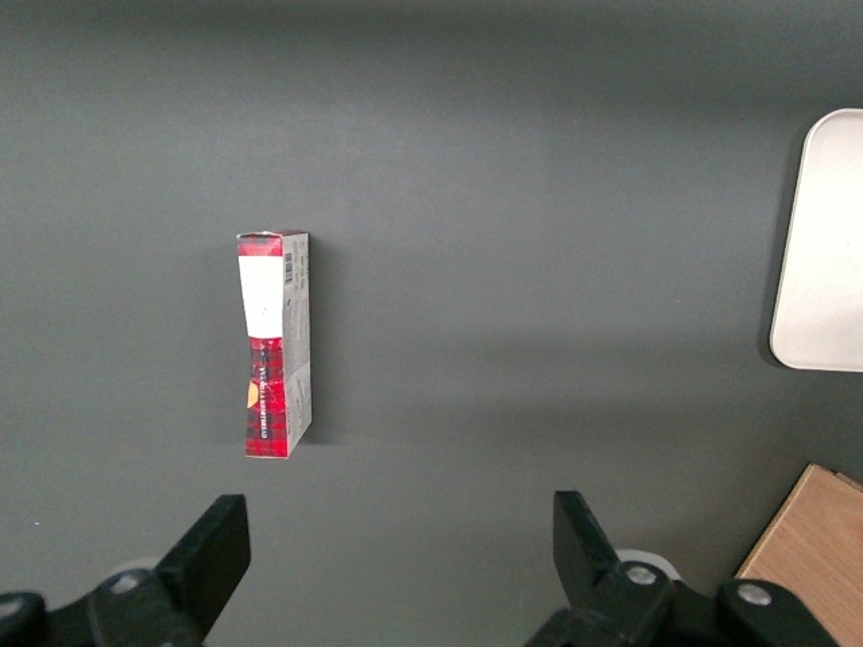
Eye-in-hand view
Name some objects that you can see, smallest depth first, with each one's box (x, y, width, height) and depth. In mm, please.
1. red and white box: [237, 230, 74, 228], 429 mm
2. brown wooden box: [738, 464, 125, 183], 533 mm
3. white tray: [771, 109, 92, 262], 536 mm

